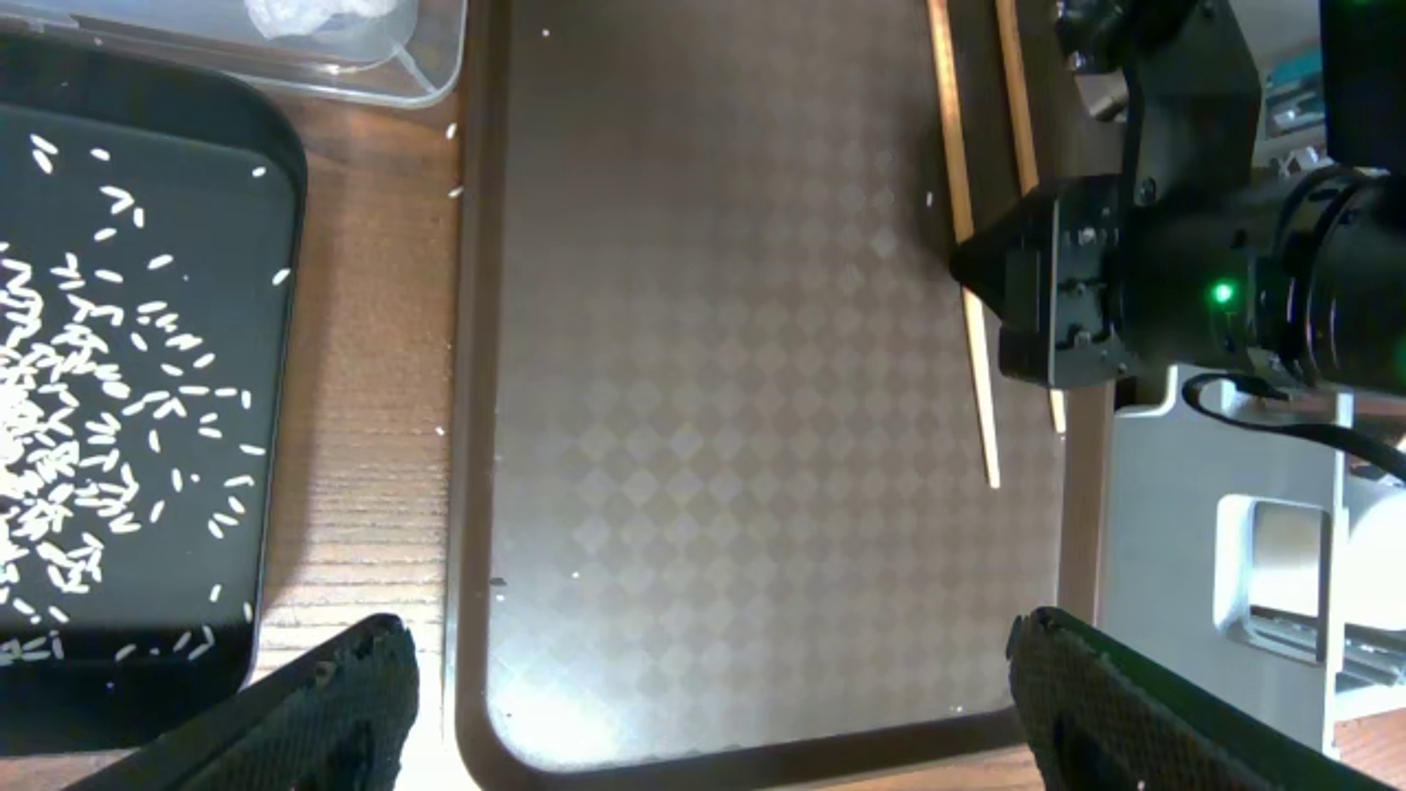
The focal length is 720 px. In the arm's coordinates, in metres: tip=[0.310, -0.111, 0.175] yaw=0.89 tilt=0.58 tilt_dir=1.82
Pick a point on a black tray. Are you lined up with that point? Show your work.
Black tray: at (187, 132)
Where the gripper would land: (527, 484)
Offset right in the image: about -0.107 m
Offset up in the image: about 0.114 m
Image right, in the arm's axes = (cos(yaw), sin(yaw)) = (cos(0.89), sin(0.89)) = (0.629, 0.777)
Image up, in the arm's axes = (-sin(yaw), cos(yaw)) = (-0.777, 0.629)
Move = offset right * image right + offset up * image up = -0.107 * (0.629, 0.777) + 0.114 * (-0.777, 0.629) = (-0.156, -0.011) m
New position = tip + move = (0.310, -0.111) + (-0.156, -0.011) = (0.154, -0.122) m
Distance to move = sqrt((-0.156)^2 + (-0.011)^2) = 0.156 m
Lined up (within 0.02 m)? 0.156 >= 0.02, so no
